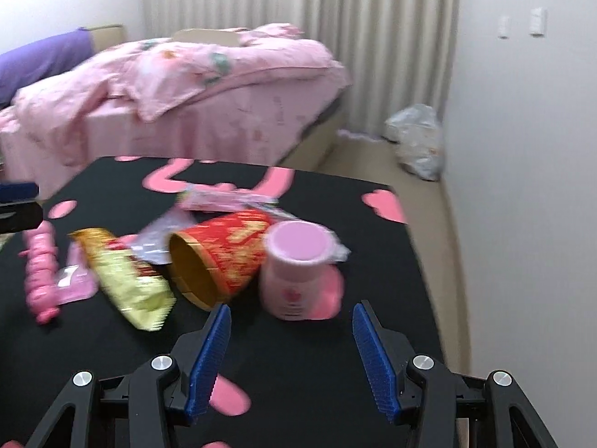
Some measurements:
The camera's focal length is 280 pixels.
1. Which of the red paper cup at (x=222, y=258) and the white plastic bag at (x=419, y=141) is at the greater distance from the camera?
white plastic bag
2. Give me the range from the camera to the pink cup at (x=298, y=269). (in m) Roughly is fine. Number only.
0.19
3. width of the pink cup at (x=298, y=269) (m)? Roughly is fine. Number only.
0.04
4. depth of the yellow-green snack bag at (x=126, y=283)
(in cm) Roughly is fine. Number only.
20
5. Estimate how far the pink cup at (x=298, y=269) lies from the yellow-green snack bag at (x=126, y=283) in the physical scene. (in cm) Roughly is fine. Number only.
14
